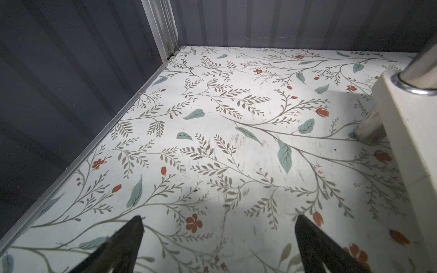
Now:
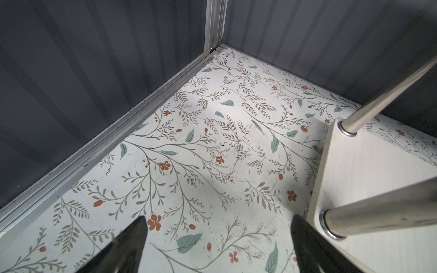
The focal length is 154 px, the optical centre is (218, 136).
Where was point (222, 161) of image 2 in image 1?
[199, 224]
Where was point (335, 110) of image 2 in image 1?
[355, 69]
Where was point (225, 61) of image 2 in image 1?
[184, 61]
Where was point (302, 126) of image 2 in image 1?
[318, 109]
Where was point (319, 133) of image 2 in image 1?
[349, 111]
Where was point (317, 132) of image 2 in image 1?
[344, 110]
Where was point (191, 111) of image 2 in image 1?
[139, 146]
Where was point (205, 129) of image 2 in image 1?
[163, 169]
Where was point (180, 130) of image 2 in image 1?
[119, 186]
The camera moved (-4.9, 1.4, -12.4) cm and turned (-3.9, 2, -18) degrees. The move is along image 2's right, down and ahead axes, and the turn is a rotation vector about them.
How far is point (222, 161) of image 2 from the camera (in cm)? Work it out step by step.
Same point in image 1: (199, 224)
Lens distortion: small, but non-square pixels can throw off triangulation
Depth by eye ≈ 26.3 cm
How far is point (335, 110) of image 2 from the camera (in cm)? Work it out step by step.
Same point in image 1: (355, 69)
Lens distortion: small, but non-square pixels can throw off triangulation
Depth by eye ≈ 38.2 cm
